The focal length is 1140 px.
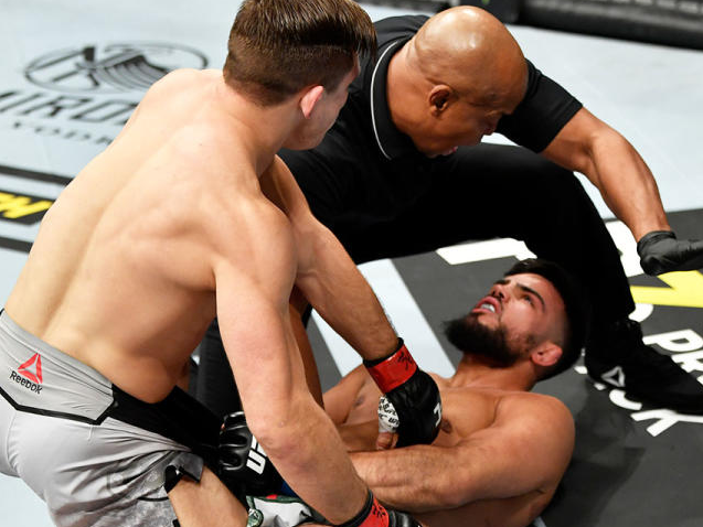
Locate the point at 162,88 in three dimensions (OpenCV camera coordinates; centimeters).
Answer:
(-37, -34, 223)

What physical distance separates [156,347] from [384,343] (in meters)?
0.58

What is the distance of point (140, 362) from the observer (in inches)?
84.8

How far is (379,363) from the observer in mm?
2522

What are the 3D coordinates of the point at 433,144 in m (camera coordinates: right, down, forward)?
(0.20, -0.30, 2.86)

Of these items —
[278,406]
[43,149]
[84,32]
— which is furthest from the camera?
[84,32]

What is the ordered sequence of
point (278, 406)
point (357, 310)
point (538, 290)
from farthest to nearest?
point (538, 290)
point (357, 310)
point (278, 406)

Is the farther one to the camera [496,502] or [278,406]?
[496,502]

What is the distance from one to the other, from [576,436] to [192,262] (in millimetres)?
1511

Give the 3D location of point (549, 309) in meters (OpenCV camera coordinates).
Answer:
(0.53, 0.12, 3.08)

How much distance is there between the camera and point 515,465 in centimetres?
260

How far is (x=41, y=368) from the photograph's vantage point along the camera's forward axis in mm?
2130

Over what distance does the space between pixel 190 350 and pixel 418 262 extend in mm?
1779

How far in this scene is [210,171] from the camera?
76.6 inches

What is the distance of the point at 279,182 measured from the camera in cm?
239

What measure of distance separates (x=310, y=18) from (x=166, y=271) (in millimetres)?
505

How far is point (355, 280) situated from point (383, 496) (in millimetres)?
470

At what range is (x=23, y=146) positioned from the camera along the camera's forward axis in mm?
4577

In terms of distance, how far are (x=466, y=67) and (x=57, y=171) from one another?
7.26 ft

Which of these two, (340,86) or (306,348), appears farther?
(306,348)

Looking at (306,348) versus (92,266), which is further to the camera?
(306,348)

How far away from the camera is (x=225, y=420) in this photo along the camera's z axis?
8.03 ft

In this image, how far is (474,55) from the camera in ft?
8.78
